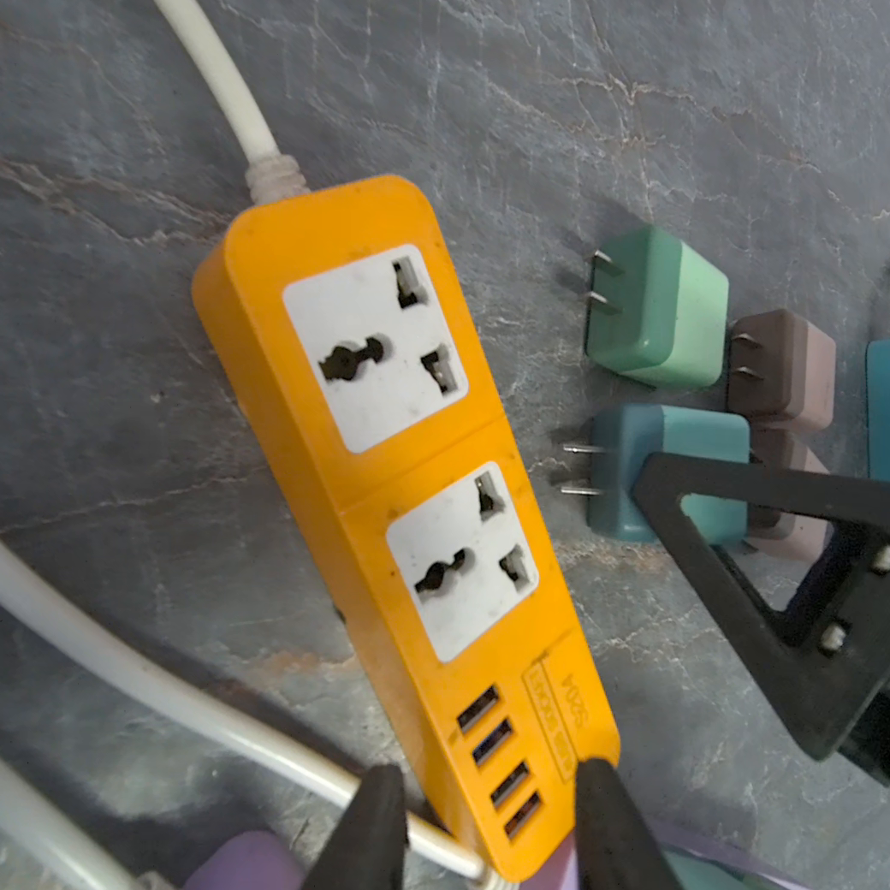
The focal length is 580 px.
With one ping from a sonar on the camera, would it pick up the echo off the teal plug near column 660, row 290 after the one off the purple power strip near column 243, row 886?
Yes.

Is the purple power strip more or less of a hazard to an arm working on the left side of the view than to one on the right?
More.

If you cut the photo in half but wanted to keep the teal plug, which half would you keep, right or left?
Right.

If the image were cropped to keep only x >= width / 2, would the purple power strip be cut out?
Yes.

In a y-up frame laid over the photo, is the y component of the offset vector from the teal plug toward the purple power strip negative or positive?
Negative.

Which way, right or left, should the teal plug be pushed, as seen from the camera, to bring it to the middle of the picture?
Left.

